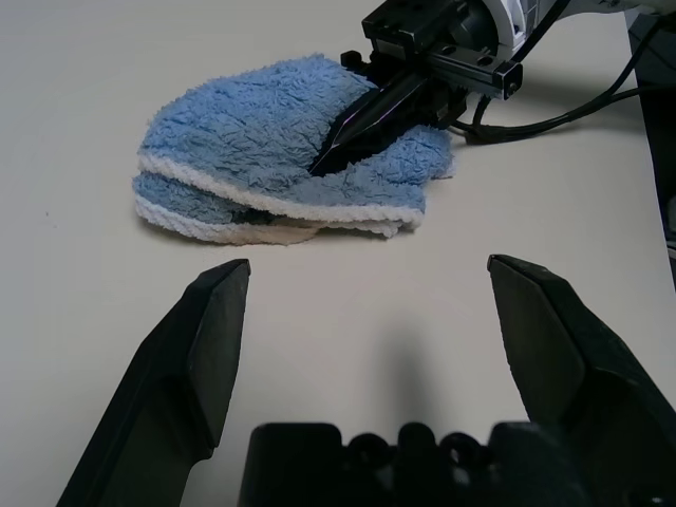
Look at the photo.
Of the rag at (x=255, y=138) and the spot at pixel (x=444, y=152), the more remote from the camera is the spot at pixel (x=444, y=152).
